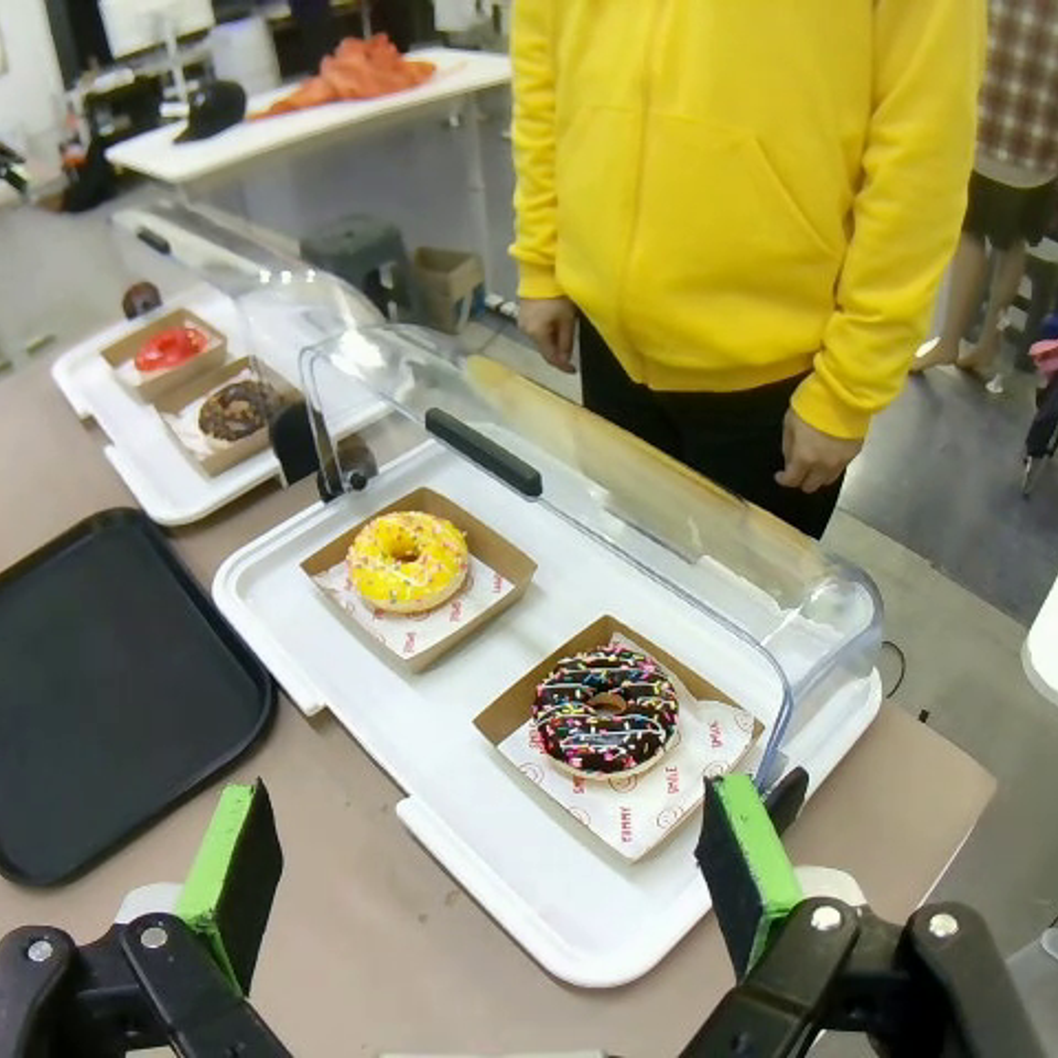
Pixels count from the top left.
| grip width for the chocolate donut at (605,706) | 90 millimeters |
